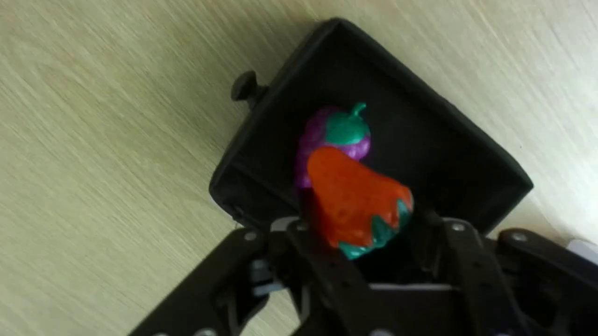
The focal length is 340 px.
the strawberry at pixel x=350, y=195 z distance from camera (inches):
6
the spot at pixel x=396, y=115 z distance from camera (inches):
10
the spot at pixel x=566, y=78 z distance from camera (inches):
10
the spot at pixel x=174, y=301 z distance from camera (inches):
3
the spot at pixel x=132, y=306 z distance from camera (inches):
13
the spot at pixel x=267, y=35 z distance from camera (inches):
10
